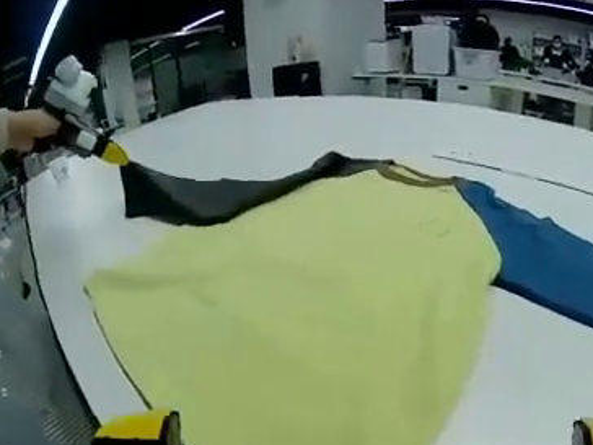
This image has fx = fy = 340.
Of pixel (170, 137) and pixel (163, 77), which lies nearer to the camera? pixel (170, 137)
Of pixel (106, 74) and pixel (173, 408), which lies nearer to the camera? pixel (173, 408)
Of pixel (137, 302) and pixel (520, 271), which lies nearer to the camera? pixel (520, 271)
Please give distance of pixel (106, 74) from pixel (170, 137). about 525.2cm
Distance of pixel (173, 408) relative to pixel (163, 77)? about 585.3cm
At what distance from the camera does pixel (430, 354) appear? about 18.9cm
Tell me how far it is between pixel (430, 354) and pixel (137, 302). about 25.6cm
